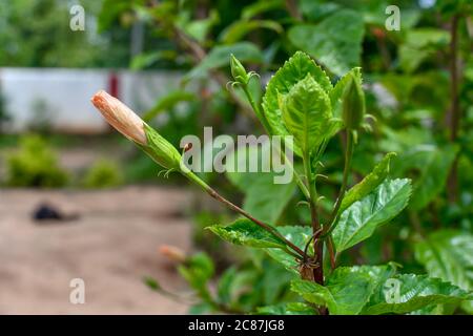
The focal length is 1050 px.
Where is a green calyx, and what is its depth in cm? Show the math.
Pixel: (353, 104)
Edge pixels: (352, 75), (353, 129)
Size in pixels = √((353 − 352)² + (129 − 75)²) = 54 px
Physical size ≈ 3.2 cm
Distance = focal length × physical size ÷ size in pixels = 1050 × 3.2 ÷ 54 = 62.2 cm
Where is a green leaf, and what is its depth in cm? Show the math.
Pixel: (413, 295)
Edge pixels: (365, 307), (470, 294)
Size in pixels = √((470 − 365)² + (307 − 294)²) = 106 px
Physical size ≈ 7.0 cm
Distance = focal length × physical size ÷ size in pixels = 1050 × 7.0 ÷ 106 = 69.3 cm
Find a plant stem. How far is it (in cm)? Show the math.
Pixel: (453, 108)
Edge pixels: (453, 201), (457, 14)
Size in pixels = √((457 − 453)² + (201 − 14)²) = 187 px
Physical size ≈ 19.8 cm
Distance = focal length × physical size ÷ size in pixels = 1050 × 19.8 ÷ 187 = 111.2 cm
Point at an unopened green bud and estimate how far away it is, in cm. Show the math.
Pixel: (137, 130)
Edge pixels: (95, 95), (181, 169)
Size in pixels = √((181 − 95)² + (169 − 95)²) = 113 px
Physical size ≈ 7.2 cm
Distance = focal length × physical size ÷ size in pixels = 1050 × 7.2 ÷ 113 = 66.9 cm
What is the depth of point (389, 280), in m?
0.719
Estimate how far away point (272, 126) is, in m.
0.673
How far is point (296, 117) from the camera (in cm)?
64.1
